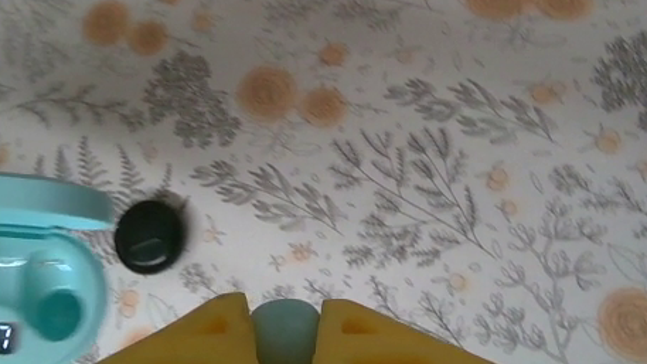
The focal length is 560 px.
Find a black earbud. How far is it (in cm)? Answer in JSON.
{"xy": [149, 237], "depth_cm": 35.7}
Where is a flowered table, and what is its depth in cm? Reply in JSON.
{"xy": [457, 61], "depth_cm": 36.7}
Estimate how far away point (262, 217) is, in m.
0.366
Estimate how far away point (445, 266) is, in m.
0.334
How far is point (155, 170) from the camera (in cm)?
39.2
